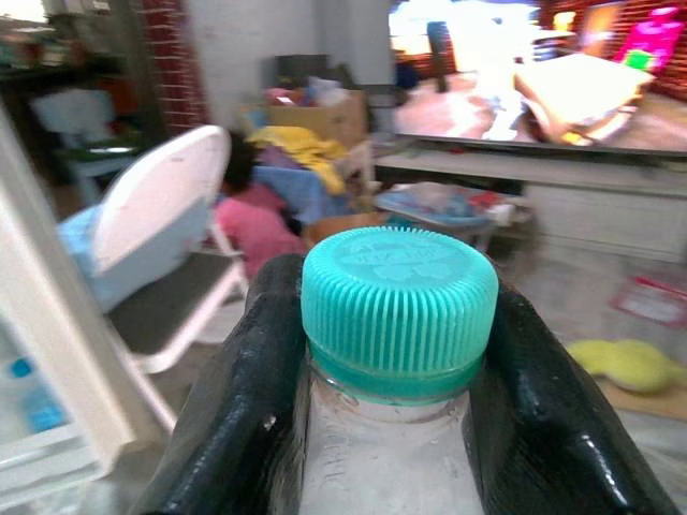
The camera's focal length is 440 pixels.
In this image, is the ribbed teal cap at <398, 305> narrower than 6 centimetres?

yes

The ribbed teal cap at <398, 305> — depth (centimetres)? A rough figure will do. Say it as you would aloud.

six centimetres

